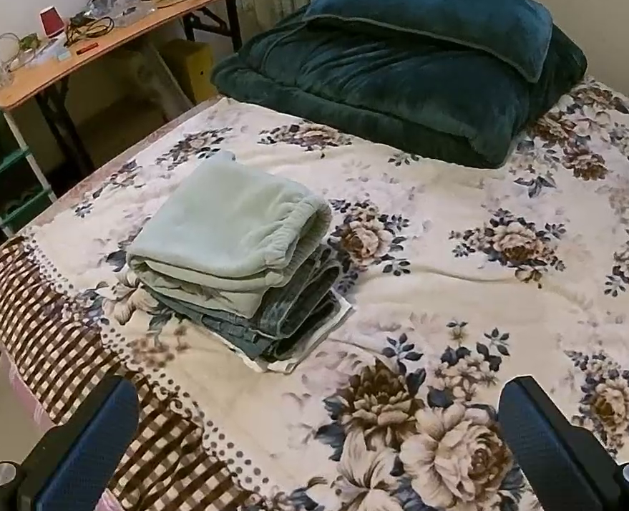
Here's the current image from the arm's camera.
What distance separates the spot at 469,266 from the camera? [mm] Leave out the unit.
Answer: 787
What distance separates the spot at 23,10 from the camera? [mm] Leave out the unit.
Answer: 1248
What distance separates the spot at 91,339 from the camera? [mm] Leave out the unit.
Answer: 723
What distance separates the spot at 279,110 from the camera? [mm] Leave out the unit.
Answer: 1141
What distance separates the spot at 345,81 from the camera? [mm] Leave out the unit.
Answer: 1036
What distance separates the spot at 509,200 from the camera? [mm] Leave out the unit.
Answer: 887
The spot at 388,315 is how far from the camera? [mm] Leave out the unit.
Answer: 733
